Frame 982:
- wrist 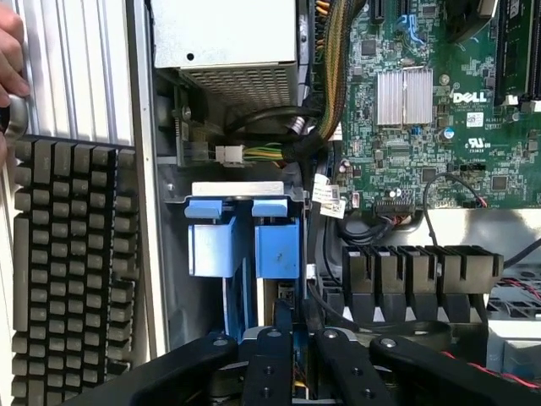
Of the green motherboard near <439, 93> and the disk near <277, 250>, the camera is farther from the green motherboard.
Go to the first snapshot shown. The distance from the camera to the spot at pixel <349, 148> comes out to 28.8 centimetres.
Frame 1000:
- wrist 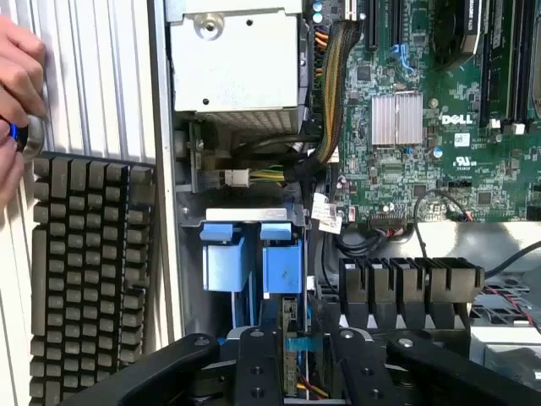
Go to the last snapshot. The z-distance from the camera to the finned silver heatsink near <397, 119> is 29.4 centimetres.
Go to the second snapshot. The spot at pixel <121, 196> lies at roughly 32.0 centimetres from the camera.
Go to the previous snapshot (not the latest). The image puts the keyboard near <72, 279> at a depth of 31.4 centimetres.
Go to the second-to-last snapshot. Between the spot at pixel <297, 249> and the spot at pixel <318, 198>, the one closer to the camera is the spot at pixel <297, 249>.
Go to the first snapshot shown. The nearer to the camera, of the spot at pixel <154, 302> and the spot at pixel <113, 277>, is the spot at pixel <154, 302>.
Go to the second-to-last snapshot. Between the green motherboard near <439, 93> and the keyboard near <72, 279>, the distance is 37.1 centimetres.
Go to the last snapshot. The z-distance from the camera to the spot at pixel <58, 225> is 32.9 centimetres.
